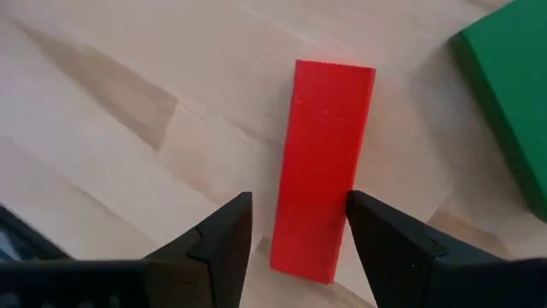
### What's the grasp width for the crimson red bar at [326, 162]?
The crimson red bar at [326, 162] has a width of 0.03m.

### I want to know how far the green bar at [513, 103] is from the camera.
The camera is separated from the green bar at [513, 103] by 0.09m.

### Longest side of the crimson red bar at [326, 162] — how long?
A ruler laid along the crimson red bar at [326, 162] would read about 0.09m.

